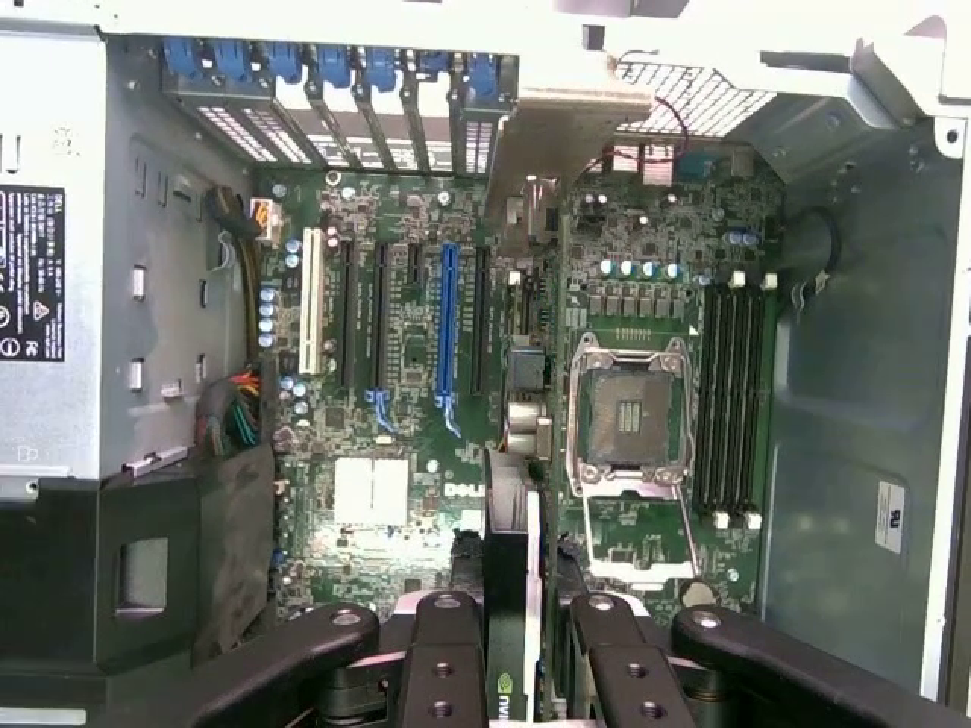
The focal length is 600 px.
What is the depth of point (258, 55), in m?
0.25
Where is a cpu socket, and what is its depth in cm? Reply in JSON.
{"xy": [628, 423], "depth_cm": 37.3}
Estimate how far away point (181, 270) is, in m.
0.28
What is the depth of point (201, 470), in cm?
26.2
